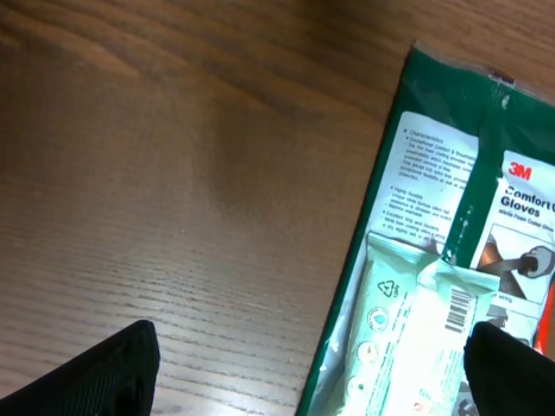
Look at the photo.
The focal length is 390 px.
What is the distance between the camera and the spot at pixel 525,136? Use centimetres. Approximately 22.9 centimetres
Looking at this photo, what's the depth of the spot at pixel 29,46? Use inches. Approximately 8.4 inches
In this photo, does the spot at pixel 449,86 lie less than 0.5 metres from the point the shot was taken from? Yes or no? Yes
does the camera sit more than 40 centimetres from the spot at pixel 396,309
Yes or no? No
